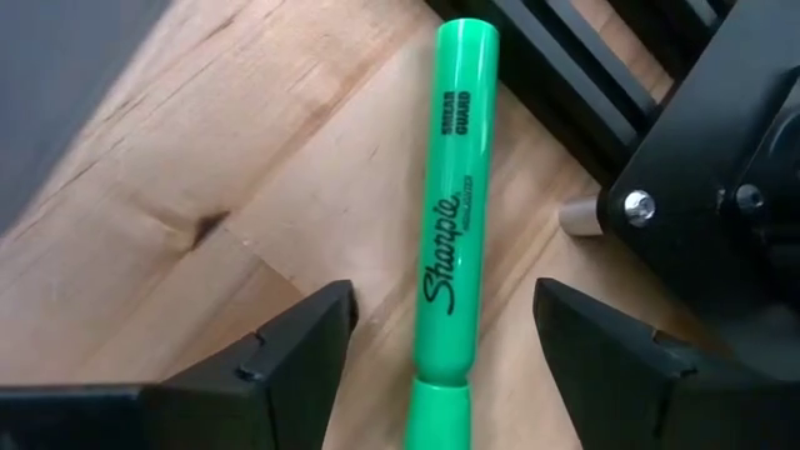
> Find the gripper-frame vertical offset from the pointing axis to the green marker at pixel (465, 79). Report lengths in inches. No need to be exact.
Up by 2 inches.
